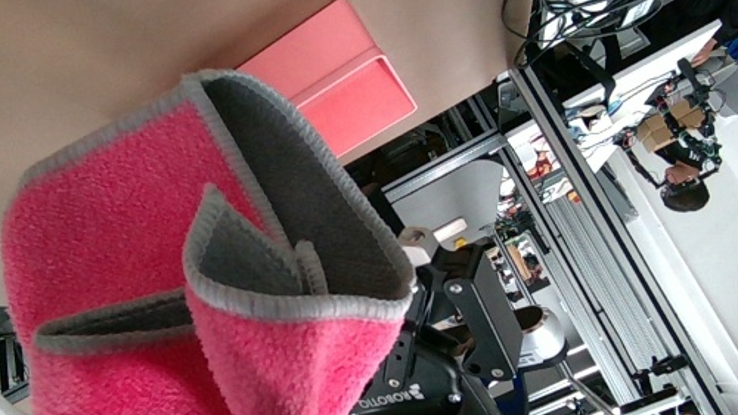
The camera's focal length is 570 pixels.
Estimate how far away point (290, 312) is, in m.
0.126
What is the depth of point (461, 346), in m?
0.310
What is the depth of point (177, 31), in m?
0.665
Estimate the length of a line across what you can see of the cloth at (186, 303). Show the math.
True size ≈ 10.9 cm
Opposite edges: (33, 394), (364, 200)
Size in pixels = sqrt((364 - 33)^2 + (394 - 200)^2) = 384 px
